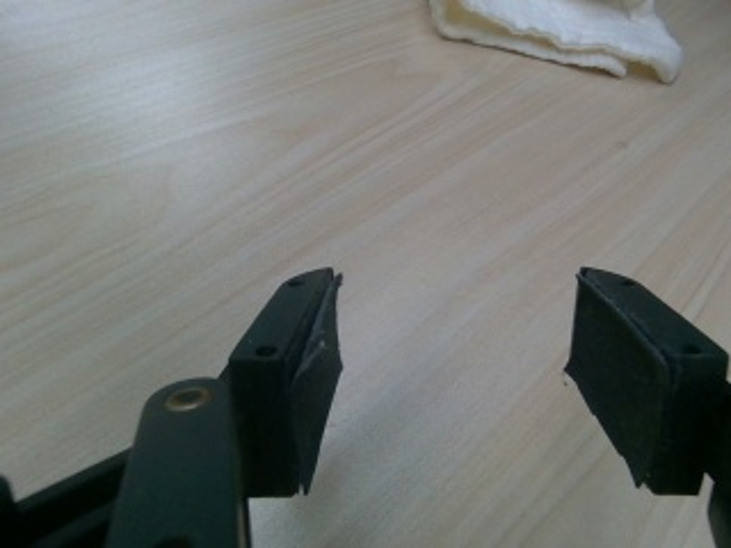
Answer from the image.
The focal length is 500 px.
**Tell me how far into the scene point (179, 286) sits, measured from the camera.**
approximately 6.5 inches

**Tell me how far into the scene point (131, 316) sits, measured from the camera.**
approximately 6.2 inches

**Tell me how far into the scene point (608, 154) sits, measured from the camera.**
approximately 8.7 inches

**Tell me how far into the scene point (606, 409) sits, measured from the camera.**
approximately 3.3 inches

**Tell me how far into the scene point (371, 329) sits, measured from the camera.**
approximately 6.3 inches

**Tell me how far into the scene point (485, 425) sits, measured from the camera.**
approximately 5.7 inches

